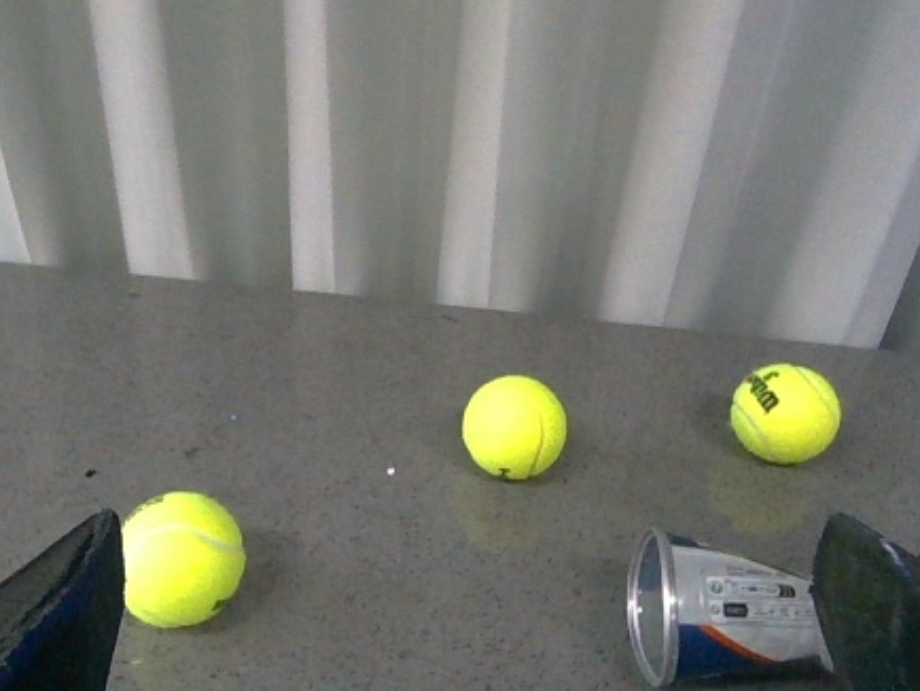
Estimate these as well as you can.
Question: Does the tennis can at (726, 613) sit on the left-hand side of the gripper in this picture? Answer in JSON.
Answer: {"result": false}

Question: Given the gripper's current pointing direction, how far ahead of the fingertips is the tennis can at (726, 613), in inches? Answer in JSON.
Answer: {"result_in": 7.6}

